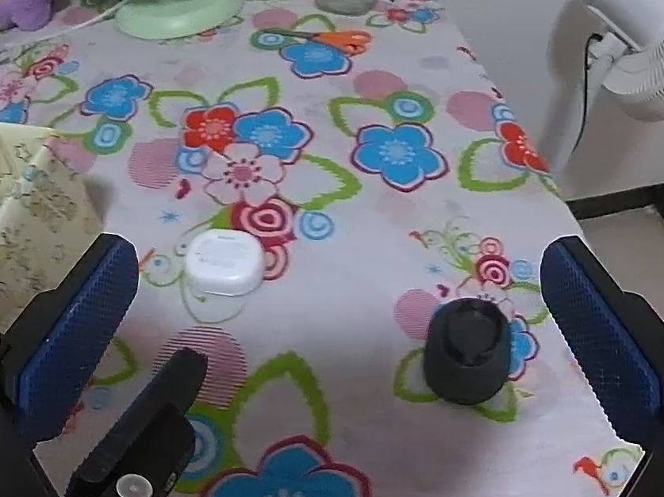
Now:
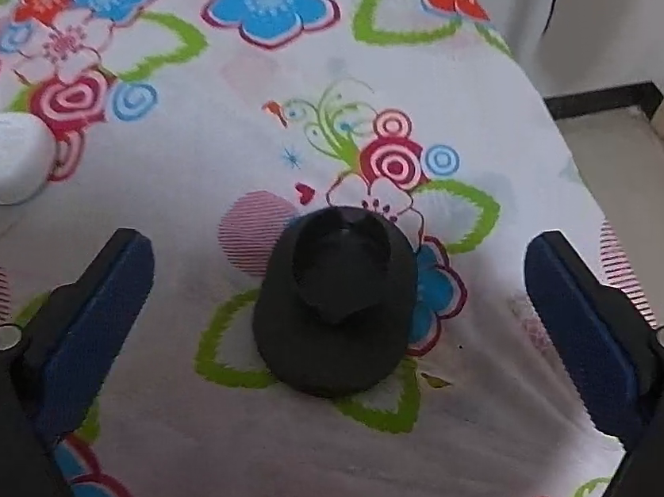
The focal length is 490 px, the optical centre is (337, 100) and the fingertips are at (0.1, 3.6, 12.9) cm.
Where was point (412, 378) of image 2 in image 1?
[512, 392]
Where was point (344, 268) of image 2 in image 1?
[474, 333]
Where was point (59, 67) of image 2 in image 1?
[244, 193]
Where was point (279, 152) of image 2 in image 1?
[424, 265]
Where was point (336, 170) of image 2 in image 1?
[461, 276]
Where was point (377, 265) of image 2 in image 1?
[492, 331]
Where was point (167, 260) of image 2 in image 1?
[365, 331]
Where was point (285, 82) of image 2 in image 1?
[420, 217]
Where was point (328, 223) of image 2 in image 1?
[463, 308]
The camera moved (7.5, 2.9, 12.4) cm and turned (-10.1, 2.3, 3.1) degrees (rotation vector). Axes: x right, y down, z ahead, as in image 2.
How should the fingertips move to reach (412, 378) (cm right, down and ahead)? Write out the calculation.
In image 1: (512, 392)
Lens distortion: too large to triangulate
Estimated depth ~ 14.1 cm
Right of the camera ~ 2.4 cm
Down from the camera ~ 9.1 cm
From the fingertips = (right, down, depth) - fingertips = (2.4, 9.1, 14.1) - (0.1, 3.6, 12.9) = (2.3, 5.5, 1.2) cm
Would closing now pinch that exact spot? no
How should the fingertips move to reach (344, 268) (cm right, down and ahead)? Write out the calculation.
In image 1: (474, 333)
Lens distortion: too large to triangulate
Estimated depth ~ 16.2 cm
Right of the camera ~ 0.2 cm
Down from the camera ~ 5.8 cm
From the fingertips = (right, down, depth) - fingertips = (0.2, 5.8, 16.2) - (0.1, 3.6, 12.9) = (0.1, 2.2, 3.3) cm
Would closing now pinch that exact spot? no
